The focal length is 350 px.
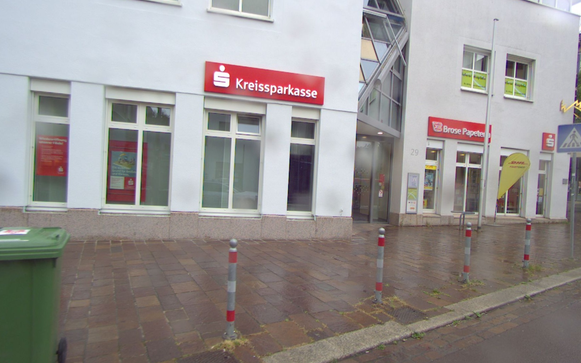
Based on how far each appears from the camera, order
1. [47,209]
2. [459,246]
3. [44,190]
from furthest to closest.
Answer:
1. [44,190]
2. [47,209]
3. [459,246]

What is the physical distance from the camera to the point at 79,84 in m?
7.31

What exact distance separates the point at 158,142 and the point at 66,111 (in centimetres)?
191

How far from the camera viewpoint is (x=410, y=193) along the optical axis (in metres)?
12.4

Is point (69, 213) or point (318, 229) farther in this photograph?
point (318, 229)

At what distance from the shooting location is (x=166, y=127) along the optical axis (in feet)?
26.2

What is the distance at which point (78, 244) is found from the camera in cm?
726

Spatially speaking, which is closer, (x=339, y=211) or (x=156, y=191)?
(x=156, y=191)

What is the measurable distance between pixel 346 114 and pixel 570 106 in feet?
44.8

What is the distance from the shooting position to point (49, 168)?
7.42m

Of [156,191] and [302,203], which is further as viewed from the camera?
[302,203]

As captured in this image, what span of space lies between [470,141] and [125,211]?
12241mm

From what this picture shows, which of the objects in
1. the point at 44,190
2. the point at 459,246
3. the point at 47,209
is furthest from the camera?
the point at 44,190

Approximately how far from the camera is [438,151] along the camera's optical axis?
13.1 meters

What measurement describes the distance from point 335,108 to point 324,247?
339 cm

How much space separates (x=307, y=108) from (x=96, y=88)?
4783 mm

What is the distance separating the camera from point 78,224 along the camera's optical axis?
24.0 feet

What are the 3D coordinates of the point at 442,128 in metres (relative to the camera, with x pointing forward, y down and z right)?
(12.87, -1.84, 5.51)

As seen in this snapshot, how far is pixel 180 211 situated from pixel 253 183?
6.14 ft

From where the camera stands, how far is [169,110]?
314 inches

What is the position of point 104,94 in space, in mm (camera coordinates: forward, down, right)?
(7663, -1846, -4121)

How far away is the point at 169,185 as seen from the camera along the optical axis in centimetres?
783

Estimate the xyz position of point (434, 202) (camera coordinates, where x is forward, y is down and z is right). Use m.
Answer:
(13.12, 0.75, 5.34)
